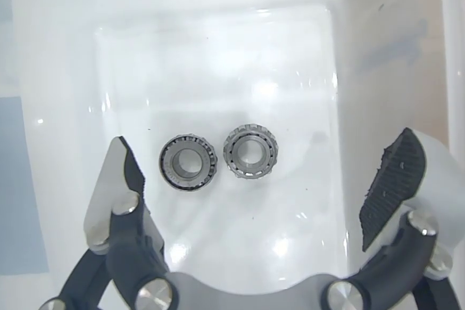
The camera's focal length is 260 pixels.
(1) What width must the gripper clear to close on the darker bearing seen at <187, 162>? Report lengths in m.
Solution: 0.037 m
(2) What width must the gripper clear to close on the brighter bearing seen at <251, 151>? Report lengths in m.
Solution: 0.036 m
